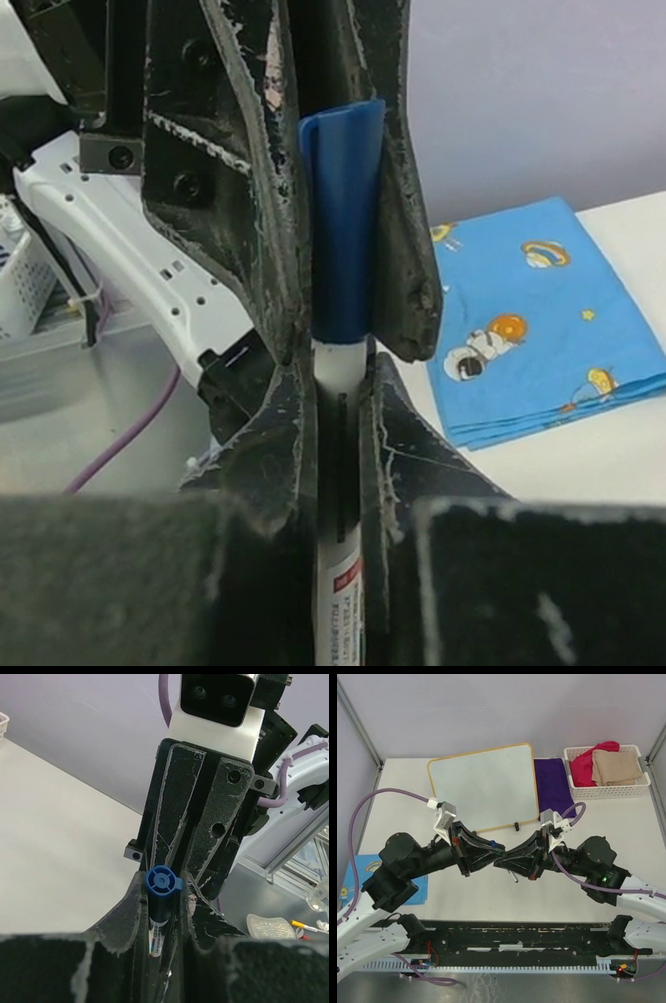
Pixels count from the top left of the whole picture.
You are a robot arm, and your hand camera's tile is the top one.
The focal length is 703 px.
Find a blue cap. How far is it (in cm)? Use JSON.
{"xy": [340, 221], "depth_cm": 11.5}
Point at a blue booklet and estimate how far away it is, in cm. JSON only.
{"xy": [535, 323], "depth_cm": 61.5}
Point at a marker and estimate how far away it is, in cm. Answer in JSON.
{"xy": [337, 365], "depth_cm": 12.0}
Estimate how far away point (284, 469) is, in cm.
8.5
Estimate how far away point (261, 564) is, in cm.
4.4
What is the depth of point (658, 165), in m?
0.773
